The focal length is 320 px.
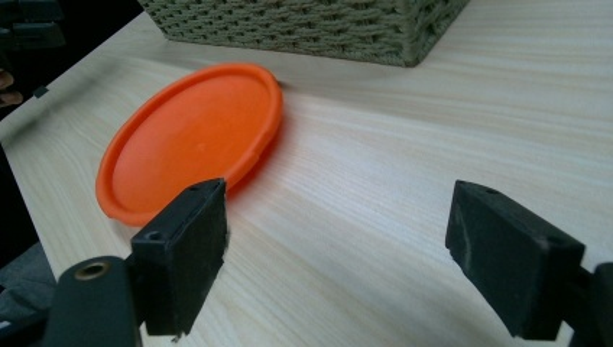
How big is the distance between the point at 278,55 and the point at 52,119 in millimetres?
352

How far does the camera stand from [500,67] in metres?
0.179

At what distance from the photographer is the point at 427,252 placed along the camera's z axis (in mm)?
133

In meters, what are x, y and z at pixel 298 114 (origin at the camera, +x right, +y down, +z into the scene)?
(-0.005, -0.042, 0.224)

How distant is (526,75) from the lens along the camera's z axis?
16.8cm

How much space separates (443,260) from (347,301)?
43 mm

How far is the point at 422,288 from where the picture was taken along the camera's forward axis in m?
0.125

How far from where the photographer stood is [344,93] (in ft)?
0.715

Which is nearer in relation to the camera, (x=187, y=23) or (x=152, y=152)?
(x=152, y=152)

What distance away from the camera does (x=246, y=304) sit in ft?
0.494

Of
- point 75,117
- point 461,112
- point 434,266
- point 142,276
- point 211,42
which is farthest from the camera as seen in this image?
point 75,117

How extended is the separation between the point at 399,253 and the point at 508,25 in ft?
0.545

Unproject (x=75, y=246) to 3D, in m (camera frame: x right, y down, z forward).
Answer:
(-0.169, 0.054, 0.229)

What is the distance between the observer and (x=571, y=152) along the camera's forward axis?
5.32 inches

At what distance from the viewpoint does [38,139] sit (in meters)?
0.400

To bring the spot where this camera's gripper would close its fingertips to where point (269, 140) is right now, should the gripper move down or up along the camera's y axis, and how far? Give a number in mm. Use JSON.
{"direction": "up", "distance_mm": 27}

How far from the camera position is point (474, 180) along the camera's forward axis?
14.4 centimetres

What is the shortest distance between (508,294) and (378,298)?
0.213 feet

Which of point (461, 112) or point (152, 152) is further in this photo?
point (152, 152)

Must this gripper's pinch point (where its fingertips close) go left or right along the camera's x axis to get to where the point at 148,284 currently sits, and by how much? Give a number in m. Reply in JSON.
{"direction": "left", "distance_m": 0.041}

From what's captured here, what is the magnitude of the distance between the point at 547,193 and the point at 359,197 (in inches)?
3.14

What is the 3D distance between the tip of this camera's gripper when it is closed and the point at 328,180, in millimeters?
65

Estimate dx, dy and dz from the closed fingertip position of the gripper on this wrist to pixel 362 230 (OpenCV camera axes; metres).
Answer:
(0.018, 0.021, 0.038)

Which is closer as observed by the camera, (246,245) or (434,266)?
(434,266)

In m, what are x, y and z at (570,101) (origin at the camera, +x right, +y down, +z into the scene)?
(0.127, -0.034, 0.149)

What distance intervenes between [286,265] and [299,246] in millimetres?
11

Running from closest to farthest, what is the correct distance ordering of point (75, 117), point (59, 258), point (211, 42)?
point (59, 258)
point (211, 42)
point (75, 117)
